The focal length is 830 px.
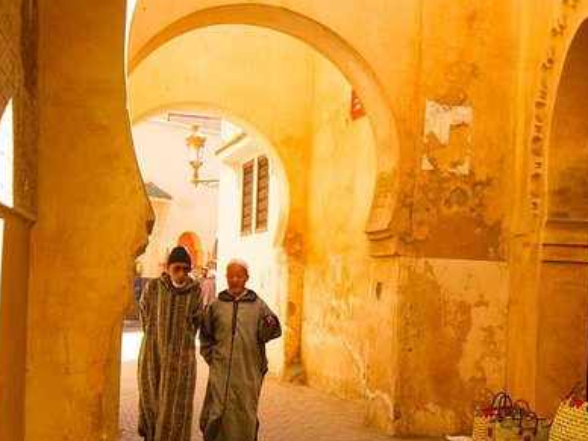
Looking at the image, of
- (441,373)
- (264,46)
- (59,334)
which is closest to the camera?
(59,334)

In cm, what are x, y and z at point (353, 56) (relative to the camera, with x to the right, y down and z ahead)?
(56, -154, 782)

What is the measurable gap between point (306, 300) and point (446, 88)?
17.7 ft

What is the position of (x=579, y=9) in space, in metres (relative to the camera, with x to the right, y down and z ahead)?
(2.30, -1.70, 6.60)

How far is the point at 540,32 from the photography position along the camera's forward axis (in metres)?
7.38

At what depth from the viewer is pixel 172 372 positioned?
635 centimetres

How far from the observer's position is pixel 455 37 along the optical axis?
7.86 m

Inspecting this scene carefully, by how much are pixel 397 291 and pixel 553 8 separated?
287 centimetres

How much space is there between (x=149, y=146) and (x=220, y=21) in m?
24.4

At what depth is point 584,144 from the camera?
7072 millimetres

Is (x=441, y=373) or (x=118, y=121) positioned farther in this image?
(x=441, y=373)

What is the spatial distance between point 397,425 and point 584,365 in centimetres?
179

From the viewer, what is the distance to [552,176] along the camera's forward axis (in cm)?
709

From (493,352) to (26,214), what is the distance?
5792 mm

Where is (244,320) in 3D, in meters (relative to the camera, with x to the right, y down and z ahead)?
(-0.38, 0.77, 6.48)

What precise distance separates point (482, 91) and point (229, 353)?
11.7 ft

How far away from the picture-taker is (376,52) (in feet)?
25.4

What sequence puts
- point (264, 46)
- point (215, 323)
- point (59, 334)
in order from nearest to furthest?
point (59, 334) < point (215, 323) < point (264, 46)

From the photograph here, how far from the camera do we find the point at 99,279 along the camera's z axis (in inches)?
123

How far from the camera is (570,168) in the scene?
7.07m

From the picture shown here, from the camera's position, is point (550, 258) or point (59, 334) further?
point (550, 258)

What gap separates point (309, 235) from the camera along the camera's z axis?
12667 mm

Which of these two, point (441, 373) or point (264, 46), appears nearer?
point (441, 373)
